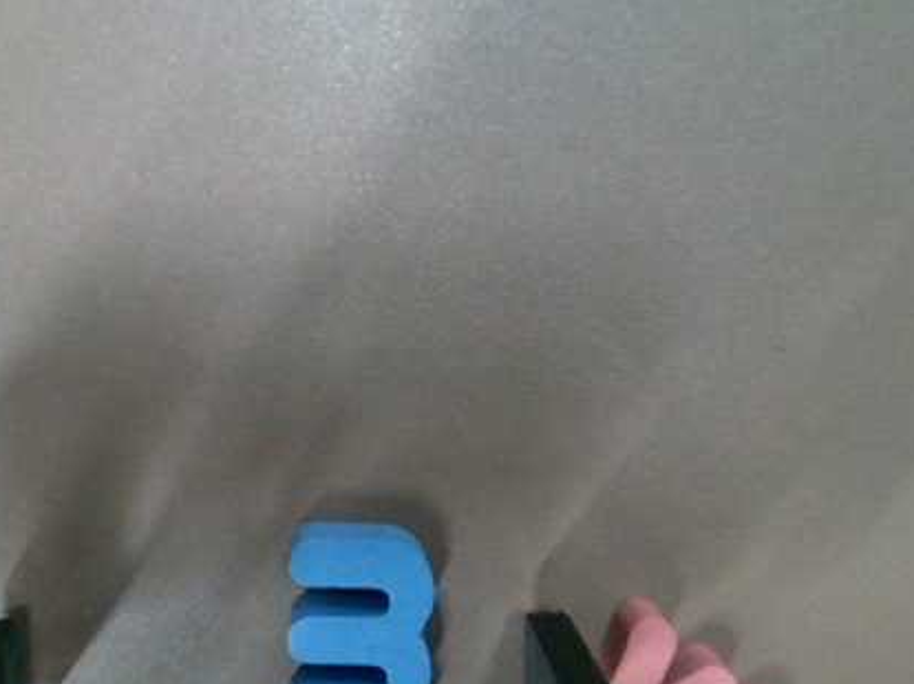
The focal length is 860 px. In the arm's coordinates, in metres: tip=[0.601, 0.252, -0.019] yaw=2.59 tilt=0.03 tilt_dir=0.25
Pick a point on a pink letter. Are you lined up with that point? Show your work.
Pink letter: at (689, 678)
Going straight down, the gripper lands at: (275, 627)
Offset right in the picture ≈ 0.071 m
Offset up in the picture ≈ 0.000 m
Picture right, in the arm's axes = (cos(yaw), sin(yaw)) = (cos(2.59), sin(2.59)) = (-0.852, 0.524)
Picture up, in the arm's axes = (-sin(yaw), cos(yaw)) = (-0.524, -0.852)
Move = offset right × picture right + offset up × picture up = 0.071 × (-0.852, 0.524) + 0.000 × (-0.524, -0.852) = (-0.060, 0.037) m
New position = tip + move = (0.601, 0.252) + (-0.060, 0.037) = (0.541, 0.289) m
Length of the move = √((-0.060)² + 0.037²) = 0.070 m
Lined up (within 0.02 m)? 0.070 ≥ 0.02, so no
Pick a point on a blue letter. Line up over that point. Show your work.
Blue letter: at (358, 636)
Going straight down, the gripper lands at: (275, 627)
Offset right in the picture ≈ 0.016 m
Offset up in the picture ≈ 0.009 m
Picture right, in the arm's axes = (cos(yaw), sin(yaw)) = (cos(2.59), sin(2.59)) = (-0.852, 0.524)
Picture up, in the arm's axes = (-sin(yaw), cos(yaw)) = (-0.524, -0.852)
Move = offset right × picture right + offset up × picture up = 0.016 × (-0.852, 0.524) + 0.009 × (-0.524, -0.852) = (-0.018, 0.001) m
New position = tip + move = (0.601, 0.252) + (-0.018, 0.001) = (0.583, 0.253) m
Length of the move = √((-0.018)² + 0.001²) = 0.018 m
Lined up before moving (within 0.02 m)? 0.018 < 0.02, so yes
